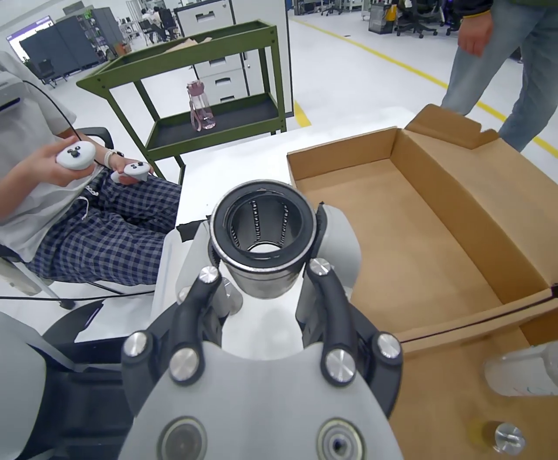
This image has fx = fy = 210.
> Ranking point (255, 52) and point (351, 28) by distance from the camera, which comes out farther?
point (351, 28)
